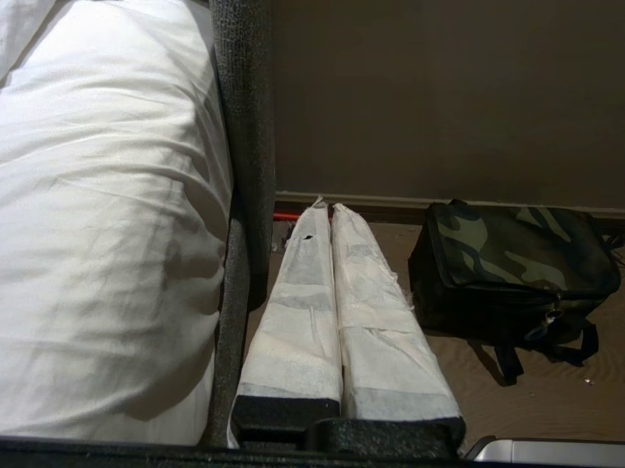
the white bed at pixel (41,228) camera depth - 10.0 inches
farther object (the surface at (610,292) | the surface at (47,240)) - The surface at (610,292)
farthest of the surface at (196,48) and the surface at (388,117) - The surface at (388,117)
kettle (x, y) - Not found
